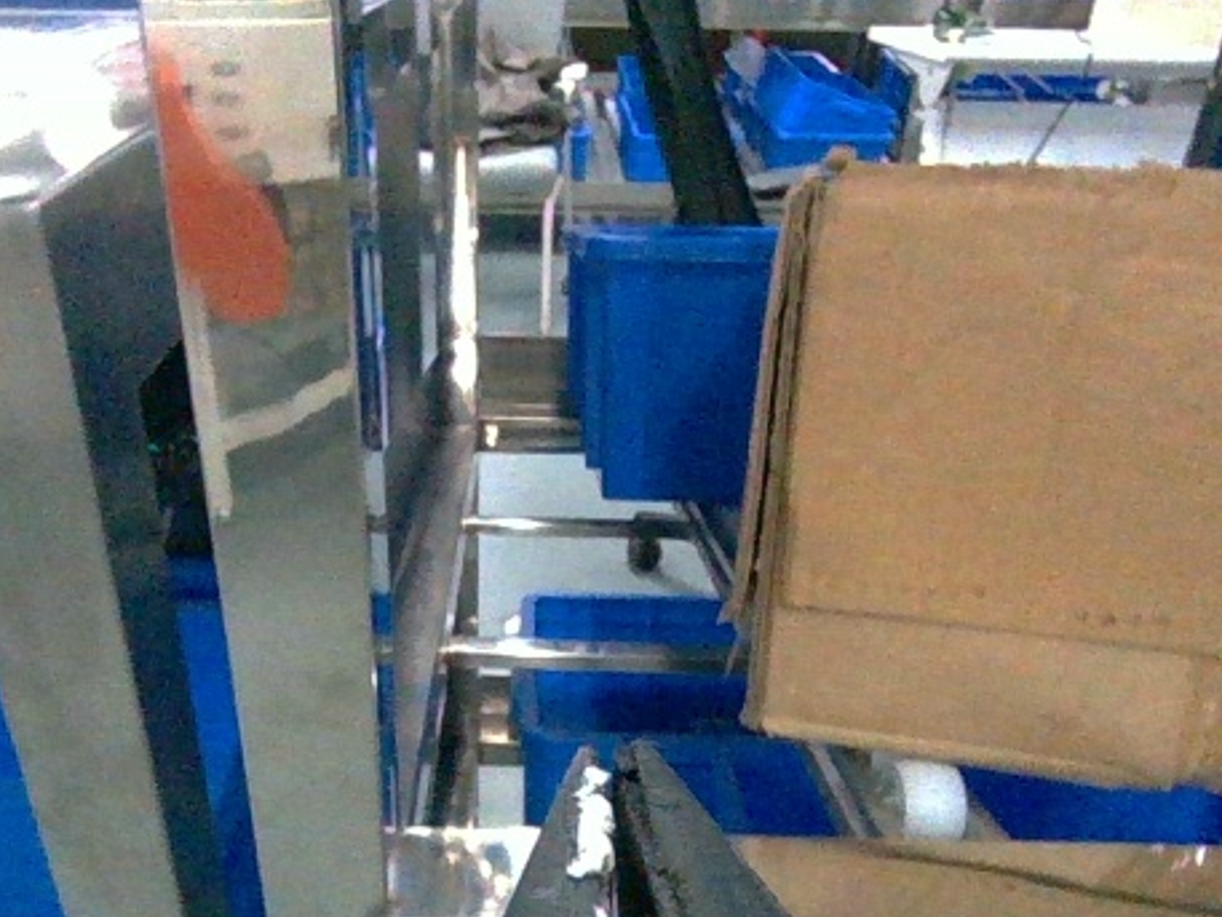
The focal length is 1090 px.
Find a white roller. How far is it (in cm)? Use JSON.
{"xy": [923, 800], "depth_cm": 37.4}
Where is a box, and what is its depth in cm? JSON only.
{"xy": [1078, 469], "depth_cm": 34.1}
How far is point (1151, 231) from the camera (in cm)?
31.7
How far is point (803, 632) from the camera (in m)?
0.381
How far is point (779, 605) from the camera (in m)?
0.383
